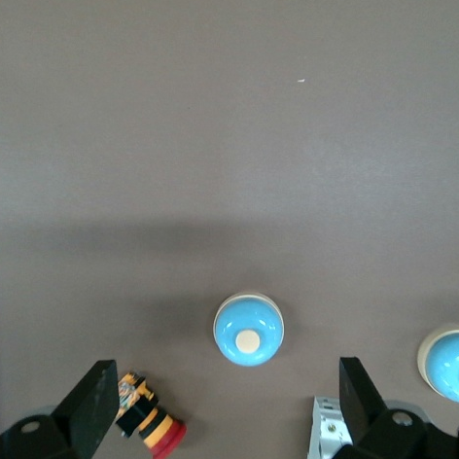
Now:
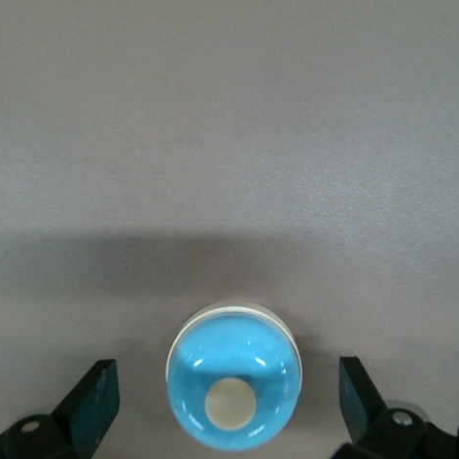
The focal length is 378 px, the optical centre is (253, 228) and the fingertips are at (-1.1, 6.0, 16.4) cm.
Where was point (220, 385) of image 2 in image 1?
[241, 333]
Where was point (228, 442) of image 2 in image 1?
[246, 360]
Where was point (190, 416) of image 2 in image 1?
[227, 349]
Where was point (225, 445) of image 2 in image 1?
[244, 362]
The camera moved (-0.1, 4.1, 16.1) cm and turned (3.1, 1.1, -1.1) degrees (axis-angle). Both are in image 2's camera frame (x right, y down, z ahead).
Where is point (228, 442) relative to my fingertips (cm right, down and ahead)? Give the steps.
Same point in image 1: (246, 360)
Lens distortion: small
Without the rotation = (246, 360) rotated by (-3.1, -1.1, 1.1) degrees = (236, 383)
Disparity in y = 383 - 442 = -59 px
Pixels from centre = 383 - 228 = 155 px
Depth = (focal length · move down - pixels from centre · move ahead) / disparity = (378 · 4.1 - 155 · 16.1) / (-59) = (1549.8 - 2495.5) / (-59) = -945.7 / (-59) = 16.0 cm
Right of the camera ≈ -1.1 cm
Down from the camera ≈ 9.2 cm
Offset = (right, down, depth) - fingertips = (-1.1, 9.2, 16.0) - (-1.1, 6.0, 16.4) = (0.0, 3.2, -0.4) cm
Between the fingers? no
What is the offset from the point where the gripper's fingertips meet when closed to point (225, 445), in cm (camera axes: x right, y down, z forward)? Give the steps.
Same point in image 1: (244, 362)
Lens distortion: small
Without the rotation = (244, 362) rotated by (-3.1, -1.1, 1.1) degrees = (234, 385)
Disparity in y = 385 - 445 = -60 px
Pixels from centre = 385 - 228 = 157 px
Depth = (focal length · move down - pixels from centre · move ahead) / disparity = (378 · 4.1 - 157 · 16.1) / (-60) = (1549.8 - 2527.7) / (-60) = -977.9 / (-60) = 16.3 cm
Right of the camera = (x - centre x) · depth / focal length = (225 - 253) · 16.3 / 378 = -1.2 cm
Down from the camera = (y - centre y) · depth / focal length = (445 - 228) · 16.3 / 378 = 9.4 cm
Offset = (right, down, depth) - fingertips = (-1.2, 9.4, 16.3) - (-1.1, 6.0, 16.4) = (-0.1, 3.4, -0.1) cm
Between the fingers? no
